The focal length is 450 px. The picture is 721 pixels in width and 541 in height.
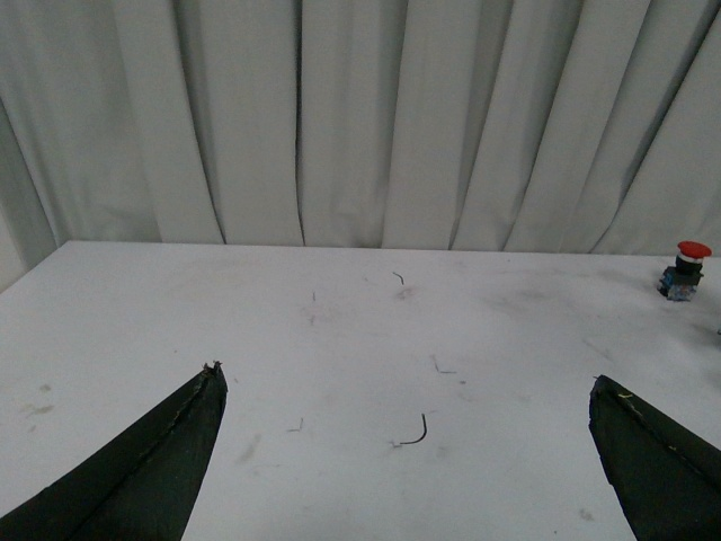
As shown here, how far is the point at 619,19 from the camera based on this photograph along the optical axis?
49.8 centimetres

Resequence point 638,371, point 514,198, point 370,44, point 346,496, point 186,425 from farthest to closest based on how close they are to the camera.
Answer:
point 514,198 → point 370,44 → point 638,371 → point 346,496 → point 186,425

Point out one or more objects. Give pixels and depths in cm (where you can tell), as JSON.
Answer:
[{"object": "short wire scrap", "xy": [424, 432]}, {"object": "red-capped button", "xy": [687, 271], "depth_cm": 58.9}]

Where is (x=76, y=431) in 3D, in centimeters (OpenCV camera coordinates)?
(-24.9, 13.5, 38.8)

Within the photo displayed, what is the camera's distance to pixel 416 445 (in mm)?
390

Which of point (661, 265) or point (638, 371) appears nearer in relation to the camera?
point (638, 371)

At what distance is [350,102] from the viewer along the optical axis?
561mm

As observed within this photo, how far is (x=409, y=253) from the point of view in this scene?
69.5cm

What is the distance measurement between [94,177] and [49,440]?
14.89 inches

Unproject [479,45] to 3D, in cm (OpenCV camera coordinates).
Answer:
(13.9, -27.3, 52.7)

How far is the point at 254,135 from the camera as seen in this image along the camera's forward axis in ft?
1.906

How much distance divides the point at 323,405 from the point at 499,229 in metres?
0.405

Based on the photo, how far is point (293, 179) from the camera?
2.038 ft

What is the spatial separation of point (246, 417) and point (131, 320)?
0.218m

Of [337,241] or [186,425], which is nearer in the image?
[186,425]

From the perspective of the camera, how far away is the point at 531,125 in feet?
1.924

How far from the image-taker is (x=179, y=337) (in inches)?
19.84

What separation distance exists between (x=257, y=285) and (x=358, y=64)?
305 mm
